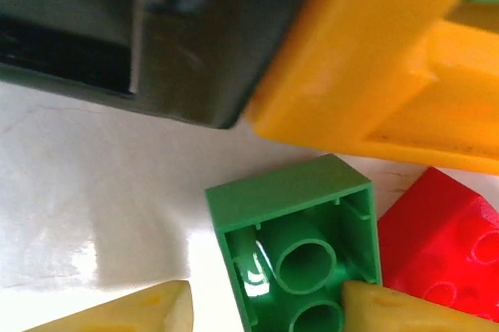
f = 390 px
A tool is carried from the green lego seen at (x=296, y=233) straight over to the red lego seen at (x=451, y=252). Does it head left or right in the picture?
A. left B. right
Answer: B
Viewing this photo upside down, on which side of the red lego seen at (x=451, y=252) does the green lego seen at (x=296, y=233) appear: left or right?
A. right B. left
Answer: A
